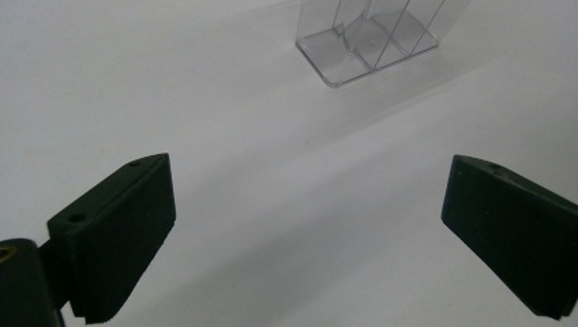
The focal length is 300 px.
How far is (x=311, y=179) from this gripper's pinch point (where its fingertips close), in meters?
0.083

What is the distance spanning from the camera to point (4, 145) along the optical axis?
0.185 m

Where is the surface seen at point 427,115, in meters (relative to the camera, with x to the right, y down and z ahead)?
(0.109, -0.038, 0.232)

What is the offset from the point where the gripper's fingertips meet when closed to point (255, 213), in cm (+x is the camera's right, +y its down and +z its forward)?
(-3.0, 2.3, 6.9)

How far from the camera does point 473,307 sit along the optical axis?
0.170 metres

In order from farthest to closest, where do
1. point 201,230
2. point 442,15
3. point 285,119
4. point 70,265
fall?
point 442,15
point 285,119
point 201,230
point 70,265

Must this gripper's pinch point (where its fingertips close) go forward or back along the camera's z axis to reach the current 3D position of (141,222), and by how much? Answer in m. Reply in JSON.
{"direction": "back", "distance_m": 0.038}

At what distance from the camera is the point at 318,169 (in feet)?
0.658

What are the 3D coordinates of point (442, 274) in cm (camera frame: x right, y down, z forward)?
(9.2, 6.7, 17.7)

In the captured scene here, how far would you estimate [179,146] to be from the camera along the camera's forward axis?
0.198 meters

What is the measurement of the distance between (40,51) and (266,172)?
19.8 cm

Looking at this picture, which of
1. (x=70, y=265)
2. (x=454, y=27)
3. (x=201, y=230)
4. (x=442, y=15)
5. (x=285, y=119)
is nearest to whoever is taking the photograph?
(x=70, y=265)

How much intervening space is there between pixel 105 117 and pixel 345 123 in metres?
0.169

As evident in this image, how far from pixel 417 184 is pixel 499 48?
18.6 cm

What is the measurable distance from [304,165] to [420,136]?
93mm

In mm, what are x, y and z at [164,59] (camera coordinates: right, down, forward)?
(-98, -82, 231)

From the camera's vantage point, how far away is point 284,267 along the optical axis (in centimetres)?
16.9

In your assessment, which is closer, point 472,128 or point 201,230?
point 201,230

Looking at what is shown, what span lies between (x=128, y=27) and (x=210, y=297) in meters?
0.223

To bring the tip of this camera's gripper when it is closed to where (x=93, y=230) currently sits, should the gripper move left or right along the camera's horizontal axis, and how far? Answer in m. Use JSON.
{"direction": "left", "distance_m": 0.050}

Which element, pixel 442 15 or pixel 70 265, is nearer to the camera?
pixel 70 265

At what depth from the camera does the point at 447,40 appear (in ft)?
0.909

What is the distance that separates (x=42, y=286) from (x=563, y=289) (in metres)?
0.105

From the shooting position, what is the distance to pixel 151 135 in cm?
19.9

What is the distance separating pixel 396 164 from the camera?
8.21 inches

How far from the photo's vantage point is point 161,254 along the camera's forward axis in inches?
6.52

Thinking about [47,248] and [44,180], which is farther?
[44,180]
